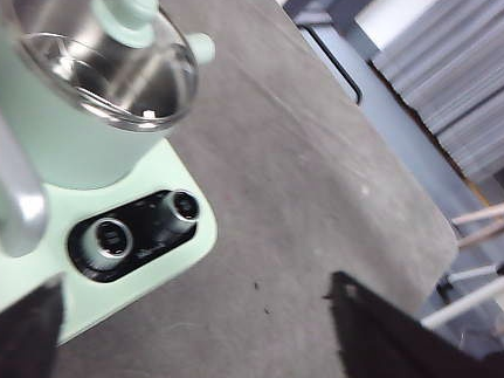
How far ahead of your fingertips is the lid, counting only the way the gripper faces? A rough figure will do. -> 273mm.
For a straight-on approach to the lid, what lateral and vertical repositioning does the gripper need first? A rough figure will do. -> 73mm left, then 28mm up.
